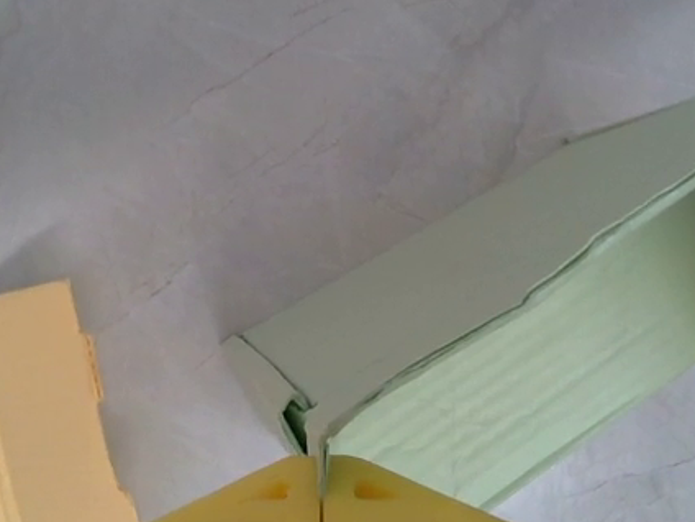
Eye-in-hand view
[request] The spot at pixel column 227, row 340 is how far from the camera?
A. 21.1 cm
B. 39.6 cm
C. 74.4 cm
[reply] A
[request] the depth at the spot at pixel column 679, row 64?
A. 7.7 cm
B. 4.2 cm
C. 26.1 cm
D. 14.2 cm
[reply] C
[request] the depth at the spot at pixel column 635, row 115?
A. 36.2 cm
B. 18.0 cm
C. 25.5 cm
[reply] C
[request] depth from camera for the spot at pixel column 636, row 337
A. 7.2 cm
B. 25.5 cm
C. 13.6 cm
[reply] C
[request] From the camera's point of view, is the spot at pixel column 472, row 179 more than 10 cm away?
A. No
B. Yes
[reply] B
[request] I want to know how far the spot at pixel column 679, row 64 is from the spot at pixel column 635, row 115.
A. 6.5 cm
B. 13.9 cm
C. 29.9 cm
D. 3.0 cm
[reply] D
